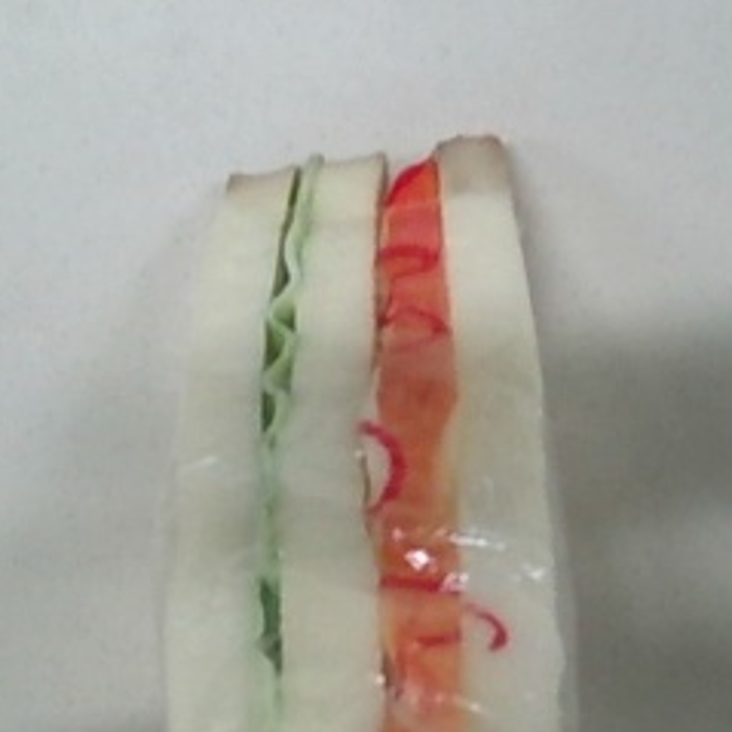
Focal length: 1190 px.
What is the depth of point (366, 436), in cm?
15.1
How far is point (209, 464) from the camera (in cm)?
15.2
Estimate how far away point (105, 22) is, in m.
0.193
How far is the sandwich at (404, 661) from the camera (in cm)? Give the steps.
True size: about 4.7 cm
Endpoints: (167, 673), (567, 654)
Size in pixels = sqrt((567 - 167)^2 + (673 - 654)^2) = 400 px
Depth = focal length * true size / size in pixels = 1190 * 4.7 / 400 = 14.0 cm
